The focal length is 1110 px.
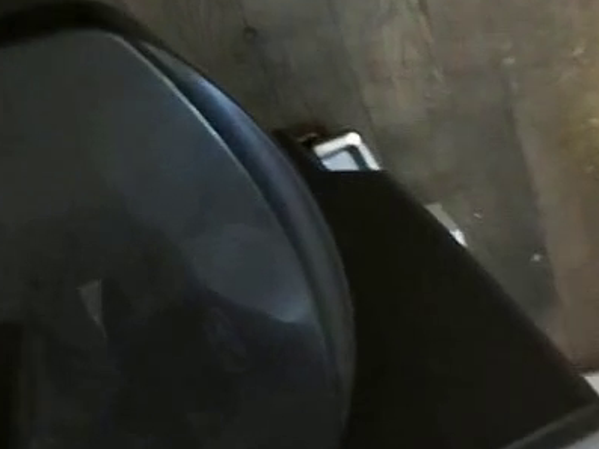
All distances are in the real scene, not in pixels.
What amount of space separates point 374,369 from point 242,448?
23.4cm

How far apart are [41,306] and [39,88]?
0.113 metres

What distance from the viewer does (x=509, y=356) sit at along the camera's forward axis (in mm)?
807

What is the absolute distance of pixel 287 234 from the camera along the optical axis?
562 millimetres

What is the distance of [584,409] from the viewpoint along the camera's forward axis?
745 millimetres

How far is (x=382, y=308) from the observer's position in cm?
89.3

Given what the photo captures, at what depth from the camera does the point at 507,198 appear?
1.359m

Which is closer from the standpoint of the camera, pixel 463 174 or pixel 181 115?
pixel 181 115

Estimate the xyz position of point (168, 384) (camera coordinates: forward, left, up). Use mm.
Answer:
(578, 69, -85)

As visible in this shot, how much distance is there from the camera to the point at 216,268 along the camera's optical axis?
1.817 feet

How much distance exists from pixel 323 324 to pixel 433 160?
726mm

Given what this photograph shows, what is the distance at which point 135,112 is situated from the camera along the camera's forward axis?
502mm

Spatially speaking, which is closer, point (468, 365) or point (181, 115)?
point (181, 115)

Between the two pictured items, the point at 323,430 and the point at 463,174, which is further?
the point at 463,174

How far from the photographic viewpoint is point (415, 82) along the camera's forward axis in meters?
1.236

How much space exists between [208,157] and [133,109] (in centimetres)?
4.6

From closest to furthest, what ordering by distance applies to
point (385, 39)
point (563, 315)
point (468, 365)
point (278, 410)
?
point (278, 410), point (468, 365), point (385, 39), point (563, 315)

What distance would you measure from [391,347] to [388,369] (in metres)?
0.024

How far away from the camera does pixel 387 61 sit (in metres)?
1.211

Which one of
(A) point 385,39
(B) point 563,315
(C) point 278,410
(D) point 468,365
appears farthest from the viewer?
(B) point 563,315

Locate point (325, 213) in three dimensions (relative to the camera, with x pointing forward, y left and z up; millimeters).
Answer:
(1034, -21, 10)

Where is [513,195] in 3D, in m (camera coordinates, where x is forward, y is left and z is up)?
(1.359, -0.247, 0.034)

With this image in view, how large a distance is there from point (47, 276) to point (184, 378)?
0.101m
